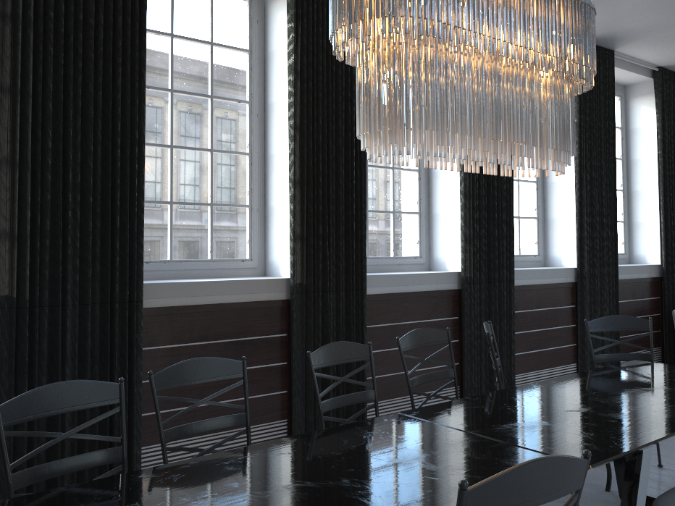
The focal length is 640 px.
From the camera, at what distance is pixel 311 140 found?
3994mm

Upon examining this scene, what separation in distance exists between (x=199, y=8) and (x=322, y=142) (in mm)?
1156

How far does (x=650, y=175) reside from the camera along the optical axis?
6.85 m

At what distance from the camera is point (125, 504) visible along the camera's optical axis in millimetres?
1771

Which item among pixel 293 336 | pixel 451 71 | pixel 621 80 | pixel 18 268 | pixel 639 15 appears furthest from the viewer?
pixel 621 80

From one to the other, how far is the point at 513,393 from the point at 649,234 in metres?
4.65

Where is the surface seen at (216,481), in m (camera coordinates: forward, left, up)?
(1.95, 0.36, -0.68)

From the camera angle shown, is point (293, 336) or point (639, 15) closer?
point (293, 336)

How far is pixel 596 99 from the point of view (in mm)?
5921

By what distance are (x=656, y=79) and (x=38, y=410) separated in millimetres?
6734

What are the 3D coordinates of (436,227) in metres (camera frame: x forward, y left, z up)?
(5.15, -0.80, 0.20)

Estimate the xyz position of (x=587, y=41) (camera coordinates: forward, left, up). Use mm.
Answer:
(2453, -976, 824)

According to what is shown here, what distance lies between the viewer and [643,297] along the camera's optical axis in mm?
6553

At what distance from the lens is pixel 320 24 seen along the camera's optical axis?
159 inches

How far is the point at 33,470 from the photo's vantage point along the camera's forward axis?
2045mm

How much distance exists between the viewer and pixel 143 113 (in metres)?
3.37

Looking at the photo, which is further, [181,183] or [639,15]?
[639,15]

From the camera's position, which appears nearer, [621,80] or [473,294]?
[473,294]

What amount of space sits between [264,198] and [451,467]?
2624mm

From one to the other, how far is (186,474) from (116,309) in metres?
1.50

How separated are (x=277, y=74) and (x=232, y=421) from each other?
7.90 ft

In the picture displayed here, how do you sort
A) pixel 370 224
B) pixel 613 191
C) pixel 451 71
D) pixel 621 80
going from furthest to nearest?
pixel 621 80 > pixel 613 191 > pixel 370 224 > pixel 451 71

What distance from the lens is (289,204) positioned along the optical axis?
13.0ft
